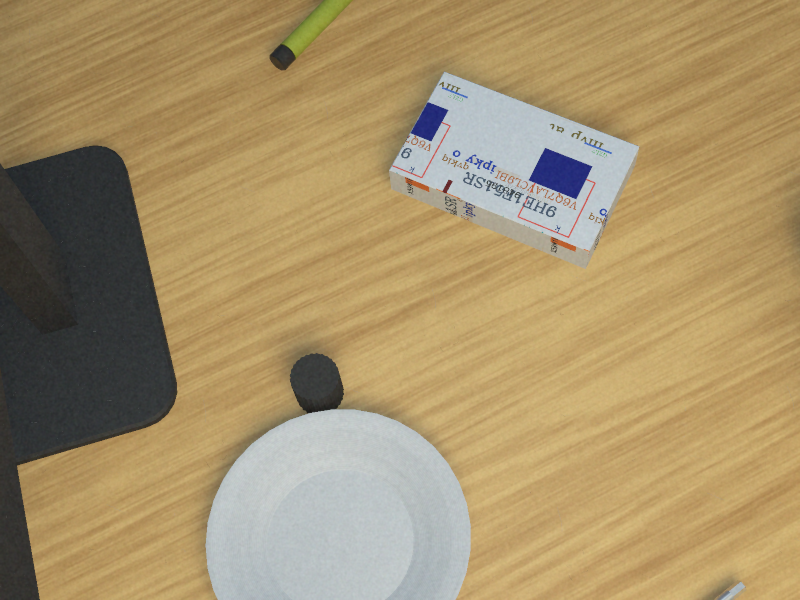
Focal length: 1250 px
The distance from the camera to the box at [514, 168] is 85.2 cm.
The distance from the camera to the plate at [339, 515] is 78.8 cm.
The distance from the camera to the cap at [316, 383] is 79.4 cm.
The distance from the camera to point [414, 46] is 93.0 cm.
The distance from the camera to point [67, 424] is 81.6 cm.
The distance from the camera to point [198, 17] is 95.2 cm.
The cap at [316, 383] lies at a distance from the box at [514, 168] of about 20.3 cm.
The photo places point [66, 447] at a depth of 81.2 cm.
